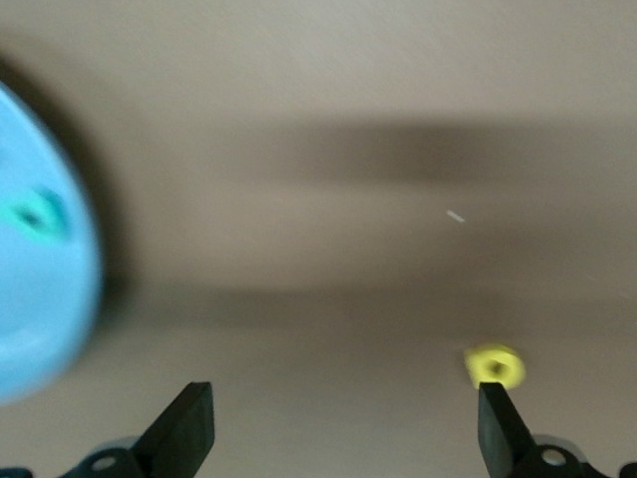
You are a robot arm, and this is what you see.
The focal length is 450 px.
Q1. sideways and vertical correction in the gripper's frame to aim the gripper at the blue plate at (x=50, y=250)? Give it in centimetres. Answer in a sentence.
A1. In the gripper's frame, pointing the fingers straight at the blue plate at (x=50, y=250) calls for a shift of 15.7 centimeters left and 4.1 centimeters up.

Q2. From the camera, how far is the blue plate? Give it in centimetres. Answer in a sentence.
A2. The blue plate is at a depth of 22.9 centimeters.

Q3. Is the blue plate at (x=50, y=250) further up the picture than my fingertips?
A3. Yes.

